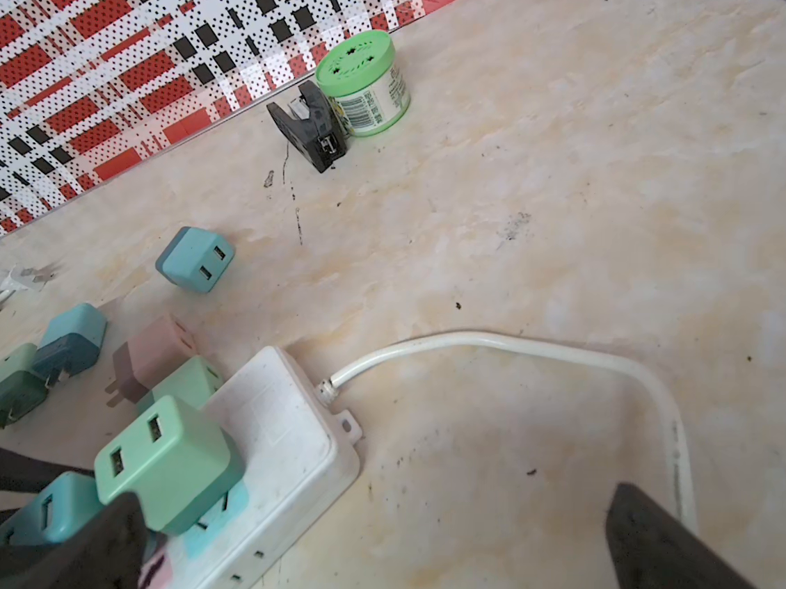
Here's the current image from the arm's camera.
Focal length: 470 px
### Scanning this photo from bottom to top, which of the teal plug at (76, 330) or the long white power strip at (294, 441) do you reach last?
The teal plug

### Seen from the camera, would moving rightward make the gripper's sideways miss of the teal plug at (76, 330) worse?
Yes

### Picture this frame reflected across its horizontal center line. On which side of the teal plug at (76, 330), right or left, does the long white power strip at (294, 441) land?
Right

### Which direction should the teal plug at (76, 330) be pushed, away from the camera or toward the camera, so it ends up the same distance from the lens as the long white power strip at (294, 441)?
Toward the camera

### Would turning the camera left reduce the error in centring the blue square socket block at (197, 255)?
Yes

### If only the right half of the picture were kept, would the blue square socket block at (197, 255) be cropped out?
Yes

